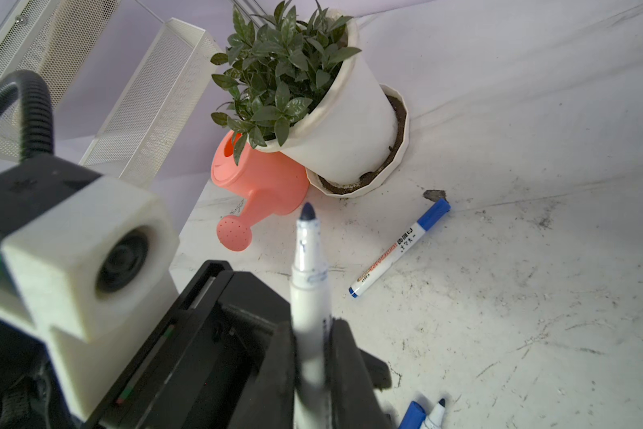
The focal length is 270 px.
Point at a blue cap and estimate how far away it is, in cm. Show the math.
Pixel: (440, 208)
Edge pixels: (421, 226), (447, 202)
Size in the image = sqrt((447 - 421)^2 + (226 - 202)^2) = 35 px
Physical size: about 3.4 cm
Depth = focal length * physical size / size in the image = 270 * 3.4 / 35 = 26.2 cm
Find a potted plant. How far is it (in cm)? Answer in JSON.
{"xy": [310, 68], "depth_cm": 25.2}
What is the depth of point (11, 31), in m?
0.429
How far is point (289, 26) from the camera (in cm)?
22.0
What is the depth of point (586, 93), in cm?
24.3
